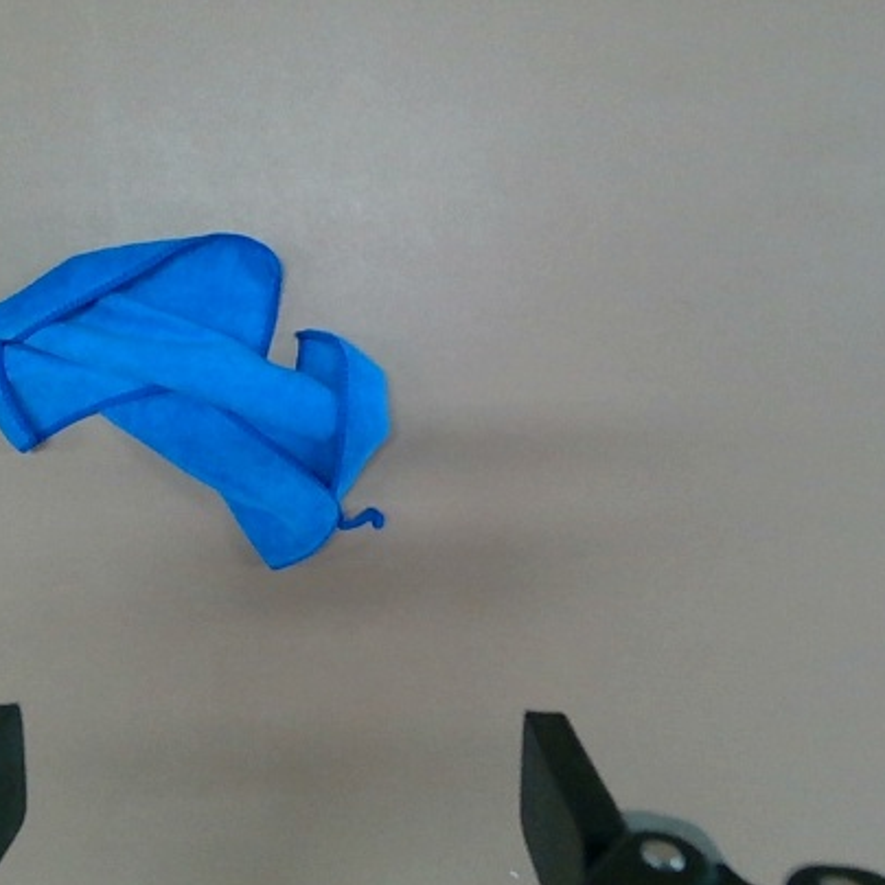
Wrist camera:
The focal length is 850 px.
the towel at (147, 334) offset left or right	104 millimeters left
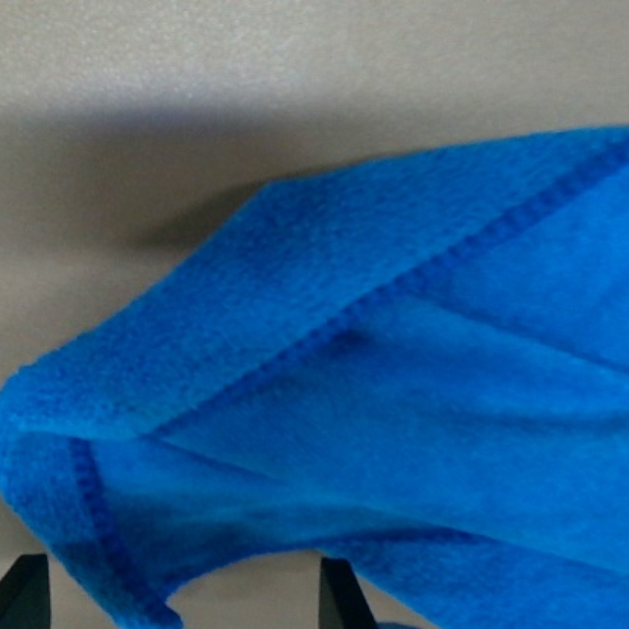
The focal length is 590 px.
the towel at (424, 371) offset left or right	58 millimeters right
